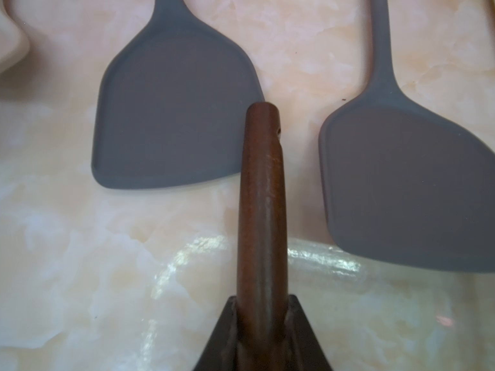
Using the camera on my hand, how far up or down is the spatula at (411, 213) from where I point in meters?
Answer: The spatula at (411, 213) is 0.024 m up.
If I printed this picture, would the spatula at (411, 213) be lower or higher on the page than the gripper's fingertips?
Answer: In the picture, the spatula at (411, 213) appears higher than the gripper's fingertips.
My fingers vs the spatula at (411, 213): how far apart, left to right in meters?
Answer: It's 0.080 m right.
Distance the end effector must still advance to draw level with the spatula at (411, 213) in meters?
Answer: 0.035 m more.
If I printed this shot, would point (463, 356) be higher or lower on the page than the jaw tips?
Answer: Point (463, 356) is lower in the shot.
